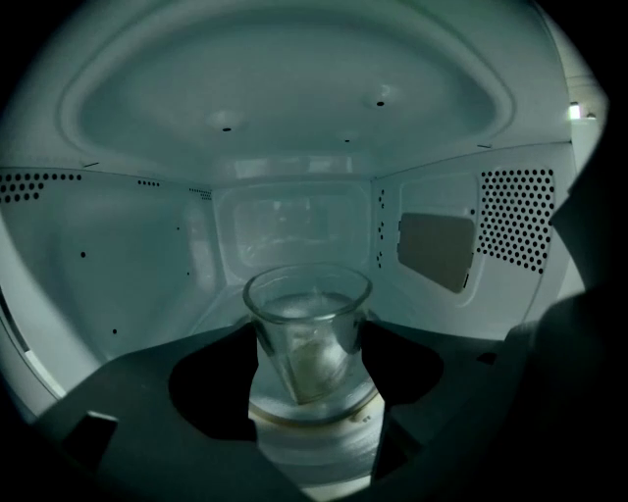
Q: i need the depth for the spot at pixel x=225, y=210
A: 22.9 centimeters
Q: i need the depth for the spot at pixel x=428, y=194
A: 13.9 centimeters
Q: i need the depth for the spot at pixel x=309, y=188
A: 23.7 centimeters
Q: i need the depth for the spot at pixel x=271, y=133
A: 11.4 centimeters
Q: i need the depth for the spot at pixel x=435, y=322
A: 13.8 centimeters
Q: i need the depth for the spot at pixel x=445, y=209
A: 11.9 centimeters
